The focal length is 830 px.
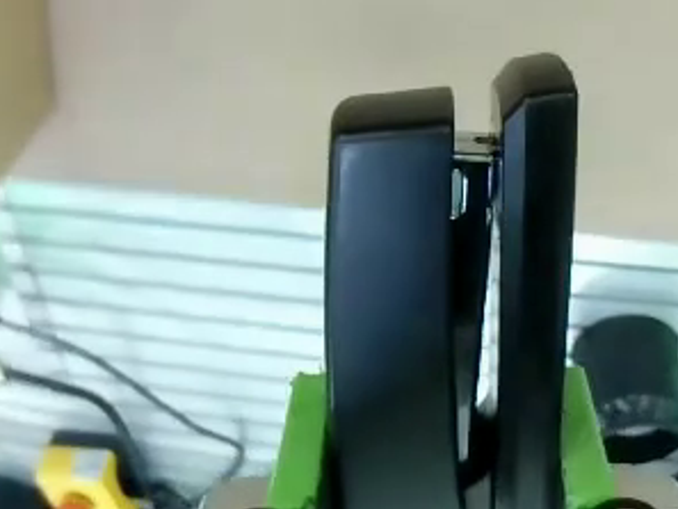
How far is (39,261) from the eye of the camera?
1.978 ft

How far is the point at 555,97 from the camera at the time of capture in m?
0.103

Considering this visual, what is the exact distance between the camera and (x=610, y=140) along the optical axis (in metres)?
0.305

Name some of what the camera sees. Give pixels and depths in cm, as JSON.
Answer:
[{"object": "stapler", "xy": [453, 318], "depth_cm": 11.1}]

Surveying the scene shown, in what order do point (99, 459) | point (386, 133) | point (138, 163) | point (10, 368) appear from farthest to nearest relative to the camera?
point (99, 459)
point (10, 368)
point (138, 163)
point (386, 133)

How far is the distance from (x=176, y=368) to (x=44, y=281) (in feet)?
0.417

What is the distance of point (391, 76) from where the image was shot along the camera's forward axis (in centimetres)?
30.2

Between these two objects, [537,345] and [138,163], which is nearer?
[537,345]

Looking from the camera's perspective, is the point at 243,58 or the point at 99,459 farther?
the point at 99,459

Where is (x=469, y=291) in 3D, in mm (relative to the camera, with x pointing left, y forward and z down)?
(-18, 114, 5)

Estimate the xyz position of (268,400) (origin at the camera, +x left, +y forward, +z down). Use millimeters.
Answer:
(58, 668, 119)

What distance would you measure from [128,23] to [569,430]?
0.803 feet

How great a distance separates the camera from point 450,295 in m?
0.110

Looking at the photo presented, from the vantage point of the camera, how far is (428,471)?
119mm

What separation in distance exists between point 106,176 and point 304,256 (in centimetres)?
22.6

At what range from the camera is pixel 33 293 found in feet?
2.051

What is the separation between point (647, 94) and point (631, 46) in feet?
0.070

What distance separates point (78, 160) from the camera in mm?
353
